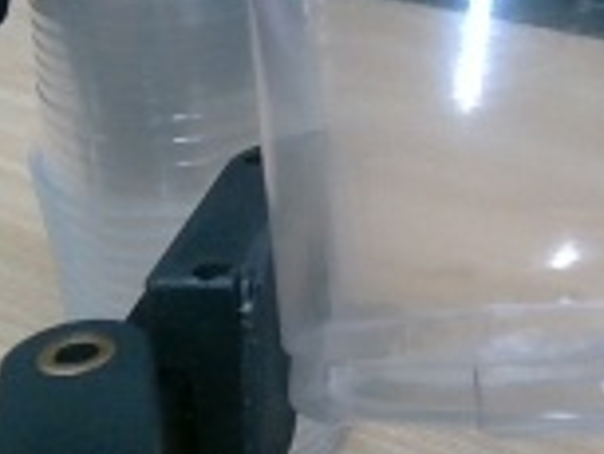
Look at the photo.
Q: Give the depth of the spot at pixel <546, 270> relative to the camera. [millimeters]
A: 76 millimeters
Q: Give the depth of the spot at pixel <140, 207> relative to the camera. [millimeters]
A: 193 millimeters
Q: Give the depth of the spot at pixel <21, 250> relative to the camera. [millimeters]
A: 342 millimeters
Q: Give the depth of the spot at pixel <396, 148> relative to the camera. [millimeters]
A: 79 millimeters
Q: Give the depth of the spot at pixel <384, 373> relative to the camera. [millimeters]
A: 80 millimeters
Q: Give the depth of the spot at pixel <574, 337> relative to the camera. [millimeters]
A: 75 millimeters
